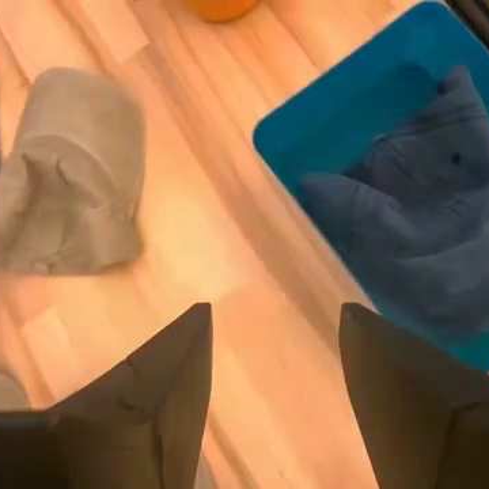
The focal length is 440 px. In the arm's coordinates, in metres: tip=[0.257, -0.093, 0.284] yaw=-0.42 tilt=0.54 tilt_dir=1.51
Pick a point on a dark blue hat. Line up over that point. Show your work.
Dark blue hat: pixel (433, 219)
Spot straight below the gripper: (318, 313)
Offset right in the image ≈ 0.086 m
Offset up in the image ≈ 0.067 m
Image right, in the arm's axes = (cos(yaw), sin(yaw)) = (cos(-0.42), sin(-0.42)) = (0.913, -0.408)
Image up, in the arm's axes = (-sin(yaw), cos(yaw)) = (0.408, 0.913)
Move = offset right × image right + offset up × image up = 0.086 × (0.913, -0.408) + 0.067 × (0.408, 0.913) = (0.106, 0.026) m
Target = tip + move = (0.257, -0.093) + (0.106, 0.026) = (0.363, -0.067) m
Length of the move = √(0.106² + 0.026²) = 0.109 m
Lined up before the move (within 0.02 m)? 0.109 ≥ 0.02, so no
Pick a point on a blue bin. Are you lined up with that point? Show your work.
Blue bin: pixel (318, 131)
Spot straight below the gripper: (318, 313)
Offset right in the image ≈ 0.005 m
Offset up in the image ≈ 0.169 m
Image right, in the arm's axes = (cos(yaw), sin(yaw)) = (cos(-0.42), sin(-0.42)) = (0.913, -0.408)
Image up, in the arm's axes = (-sin(yaw), cos(yaw)) = (0.408, 0.913)
Move = offset right × image right + offset up × image up = 0.005 × (0.913, -0.408) + 0.169 × (0.408, 0.913) = (0.074, 0.152) m
Target = tip + move = (0.257, -0.093) + (0.074, 0.152) = (0.331, 0.059) m
Length of the move = √(0.074² + 0.152²) = 0.169 m
Lined up (within 0.02 m)? 0.169 ≥ 0.02, so no
